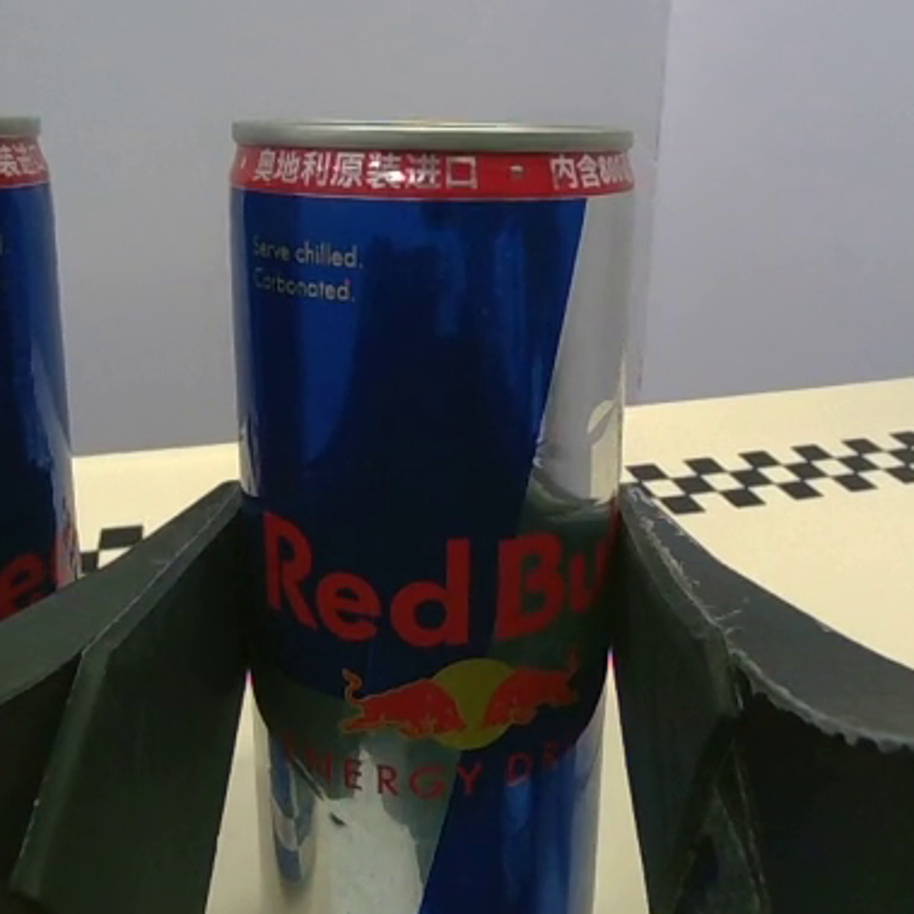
### How much distance separates the camera from the can located at (432, 268)?
(A) 7 inches
(B) 4 inches
(C) 13 inches
B

